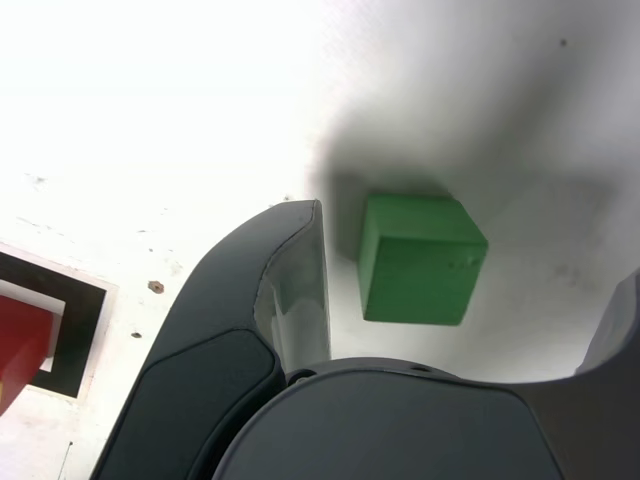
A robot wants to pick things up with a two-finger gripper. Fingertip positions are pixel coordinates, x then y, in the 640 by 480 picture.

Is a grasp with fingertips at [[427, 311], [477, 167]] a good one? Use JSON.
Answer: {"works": true}

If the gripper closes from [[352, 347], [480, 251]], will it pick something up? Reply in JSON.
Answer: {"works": false, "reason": "slips"}

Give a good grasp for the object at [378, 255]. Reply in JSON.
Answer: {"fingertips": [[343, 295], [482, 177]]}

